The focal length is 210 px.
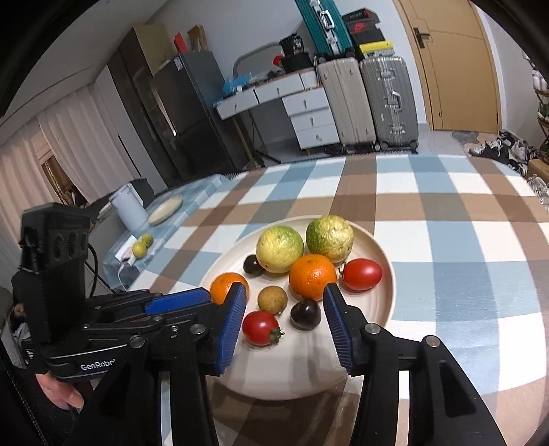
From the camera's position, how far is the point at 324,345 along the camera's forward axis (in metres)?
0.157

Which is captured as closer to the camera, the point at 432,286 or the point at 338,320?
the point at 338,320

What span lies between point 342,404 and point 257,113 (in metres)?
2.777

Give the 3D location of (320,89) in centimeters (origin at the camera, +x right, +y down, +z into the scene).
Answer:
(29.3, -118.8, 137.1)

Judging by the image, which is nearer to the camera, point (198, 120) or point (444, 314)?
point (444, 314)

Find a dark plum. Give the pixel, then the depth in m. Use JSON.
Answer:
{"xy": [305, 314], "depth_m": 0.164}

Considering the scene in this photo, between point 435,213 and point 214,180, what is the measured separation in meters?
0.976

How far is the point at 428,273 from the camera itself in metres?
0.168

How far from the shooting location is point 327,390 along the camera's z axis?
12.8 cm

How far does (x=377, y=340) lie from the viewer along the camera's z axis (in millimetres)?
68

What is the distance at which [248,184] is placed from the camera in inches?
19.41

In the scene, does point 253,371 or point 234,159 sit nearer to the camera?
point 253,371

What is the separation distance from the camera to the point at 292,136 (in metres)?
2.347

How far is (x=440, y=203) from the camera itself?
0.228m

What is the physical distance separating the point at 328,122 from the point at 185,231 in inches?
63.26

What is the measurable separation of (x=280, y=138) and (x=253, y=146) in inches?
14.36

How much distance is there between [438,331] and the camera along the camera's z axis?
12.6 cm

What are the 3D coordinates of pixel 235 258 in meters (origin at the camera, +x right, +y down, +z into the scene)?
(-0.061, 0.028, 0.262)
